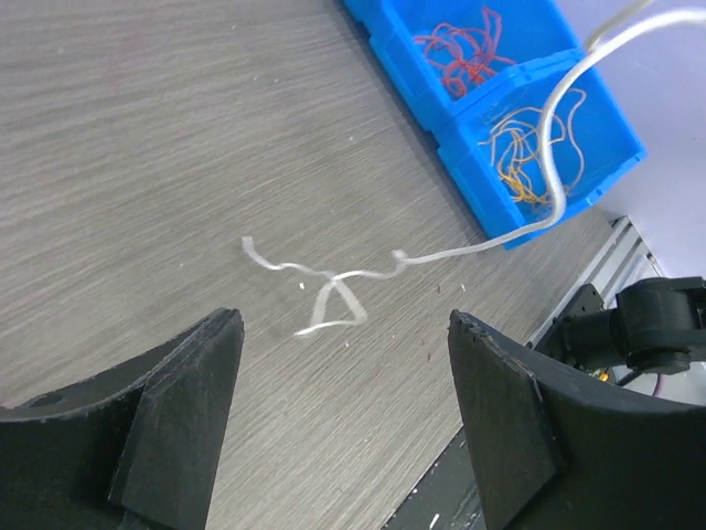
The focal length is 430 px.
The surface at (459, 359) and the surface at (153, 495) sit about 91 millimeters from each other.
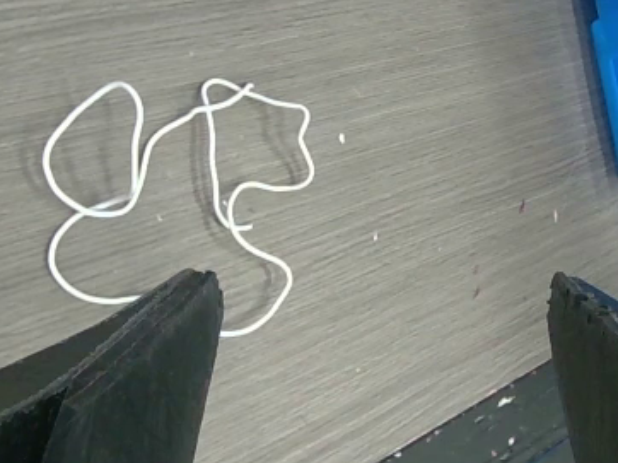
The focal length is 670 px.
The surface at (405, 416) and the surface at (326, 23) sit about 239 millimeters from each other.
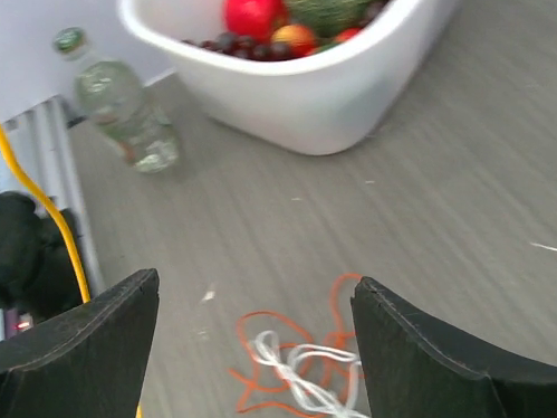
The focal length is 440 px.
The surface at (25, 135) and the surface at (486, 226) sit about 575 millimeters from each other.
